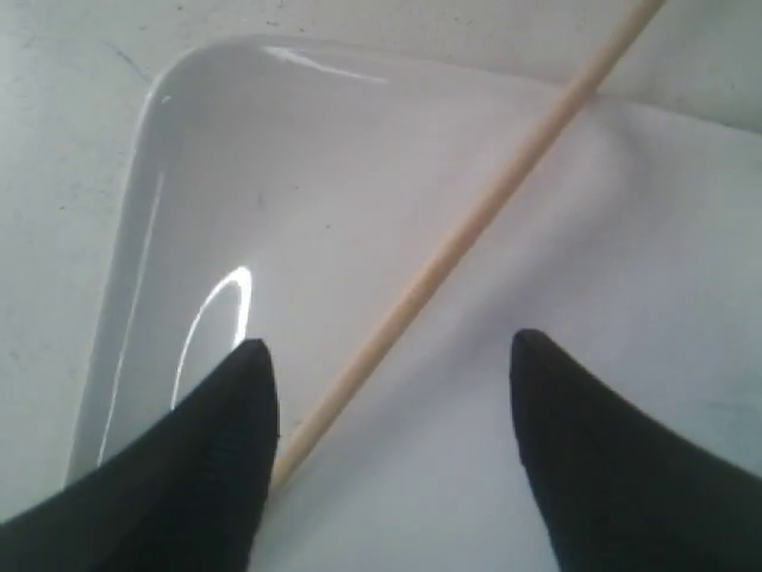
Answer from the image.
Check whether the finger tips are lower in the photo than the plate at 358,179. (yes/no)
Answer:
Yes
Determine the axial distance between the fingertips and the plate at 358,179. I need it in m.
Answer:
0.096m
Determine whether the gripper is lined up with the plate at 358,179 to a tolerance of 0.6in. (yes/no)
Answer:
No
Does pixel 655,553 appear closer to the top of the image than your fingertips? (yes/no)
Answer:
No
